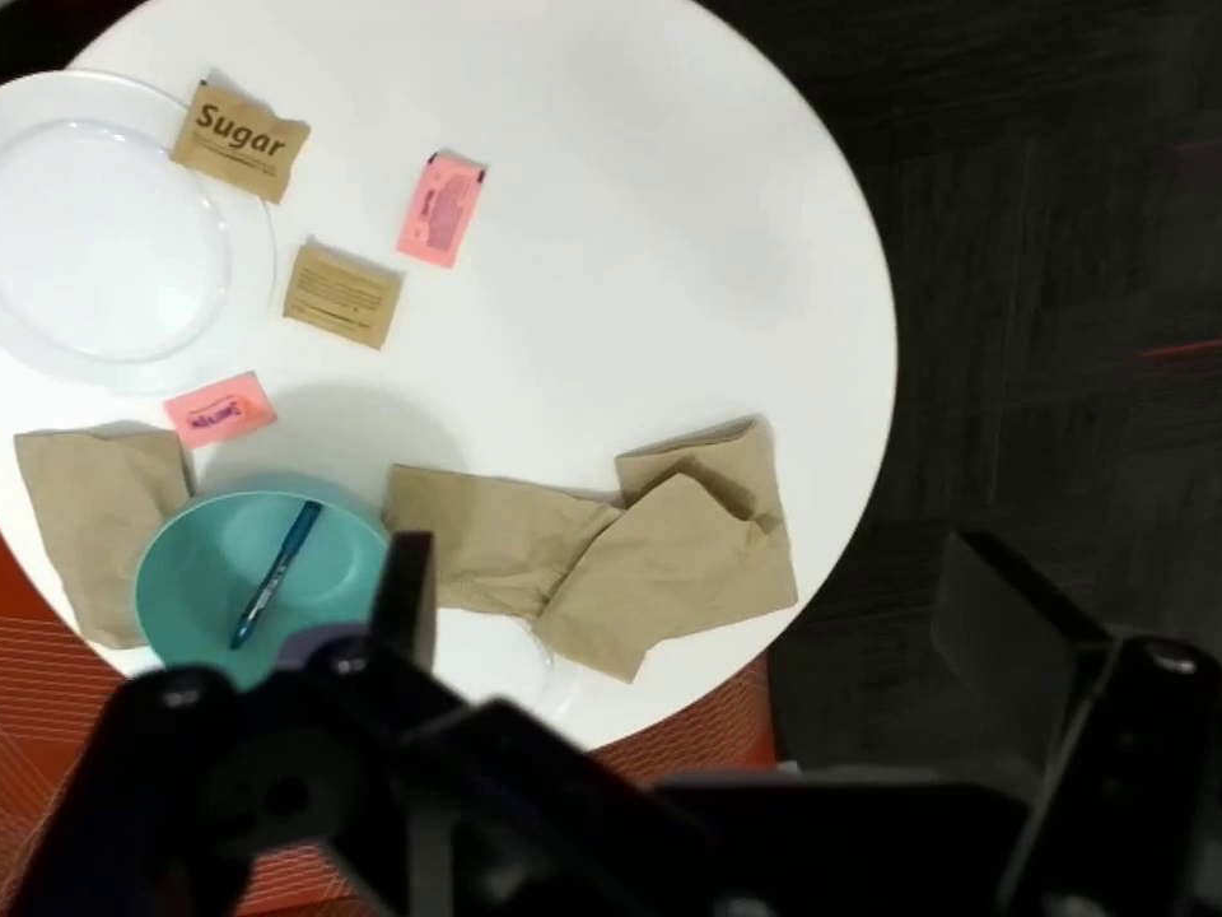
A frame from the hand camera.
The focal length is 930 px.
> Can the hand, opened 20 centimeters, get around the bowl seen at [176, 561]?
Yes.
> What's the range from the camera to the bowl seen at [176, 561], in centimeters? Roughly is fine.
Around 60 centimeters.
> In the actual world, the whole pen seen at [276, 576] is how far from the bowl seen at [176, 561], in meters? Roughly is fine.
Around 0.07 meters.
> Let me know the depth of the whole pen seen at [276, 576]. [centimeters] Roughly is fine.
Around 64 centimeters.
